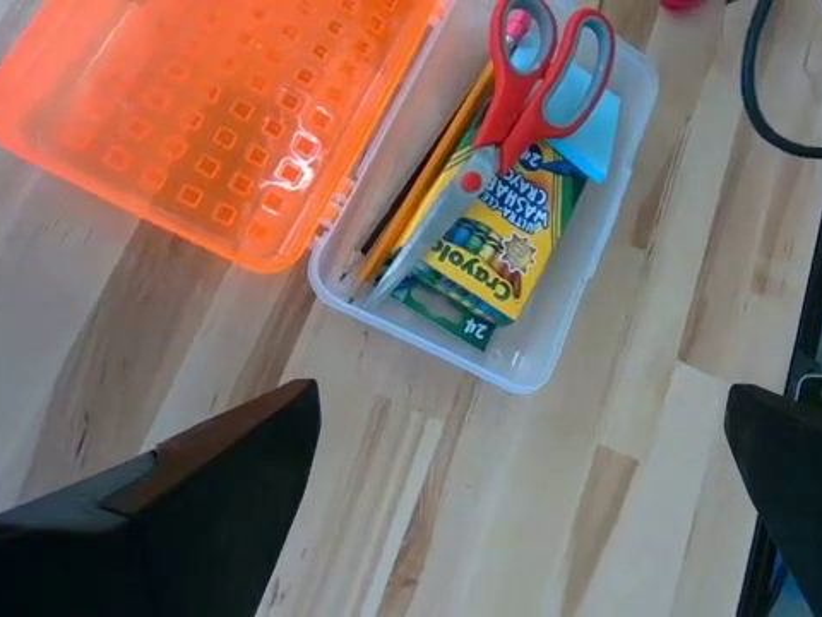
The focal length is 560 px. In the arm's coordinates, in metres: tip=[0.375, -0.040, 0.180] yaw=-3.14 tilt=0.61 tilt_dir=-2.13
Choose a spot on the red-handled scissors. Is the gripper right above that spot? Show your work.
Red-handled scissors: at (533, 86)
Going straight down, the gripper lands at: (376, 405)
Error right in the picture ≈ 0.068 m
Error up in the picture ≈ 0.165 m
Picture right, in the arm's axes = (cos(yaw), sin(yaw)) = (cos(-3.14), sin(-3.14)) = (-1.000, -0.002)
Picture up, in the arm's axes = (-sin(yaw), cos(yaw)) = (0.002, -1.000)
Move = error right × picture right + error up × picture up = 0.068 × (-1.000, -0.002) + 0.165 × (0.002, -1.000) = (-0.068, -0.165) m
Goal = tip + move = (0.375, -0.040) + (-0.068, -0.165) = (0.307, -0.205) m
Distance to move = √((-0.068)² + (-0.165)²) = 0.178 m
Lined up (within 0.02 m)? 0.178 ≥ 0.02, so no
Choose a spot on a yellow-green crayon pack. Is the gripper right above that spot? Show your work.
Yellow-green crayon pack: at (490, 249)
Going straight down, the gripper lands at: (376, 405)
Error right in the picture ≈ 0.050 m
Error up in the picture ≈ 0.079 m
Picture right, in the arm's axes = (cos(yaw), sin(yaw)) = (cos(-3.14), sin(-3.14)) = (-1.000, -0.002)
Picture up, in the arm's axes = (-sin(yaw), cos(yaw)) = (0.002, -1.000)
Move = error right × picture right + error up × picture up = 0.050 × (-1.000, -0.002) + 0.079 × (0.002, -1.000) = (-0.050, -0.079) m
Goal = tip + move = (0.375, -0.040) + (-0.050, -0.079) = (0.325, -0.119) m
Distance to move = √((-0.050)² + (-0.079)²) = 0.093 m
Lined up (within 0.02 m)? 0.093 ≥ 0.02, so no
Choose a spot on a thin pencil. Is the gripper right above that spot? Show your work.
Thin pencil: at (427, 175)
Going straight down, the gripper lands at: (376, 405)
Error right in the picture ≈ 0.020 m
Error up in the picture ≈ 0.121 m
Picture right, in the arm's axes = (cos(yaw), sin(yaw)) = (cos(-3.14), sin(-3.14)) = (-1.000, -0.002)
Picture up, in the arm's axes = (-sin(yaw), cos(yaw)) = (0.002, -1.000)
Move = error right × picture right + error up × picture up = 0.020 × (-1.000, -0.002) + 0.121 × (0.002, -1.000) = (-0.020, -0.121) m
Goal = tip + move = (0.375, -0.040) + (-0.020, -0.121) = (0.355, -0.161) m
Distance to move = √((-0.020)² + (-0.121)²) = 0.123 m
Lined up (within 0.02 m)? 0.123 ≥ 0.02, so no
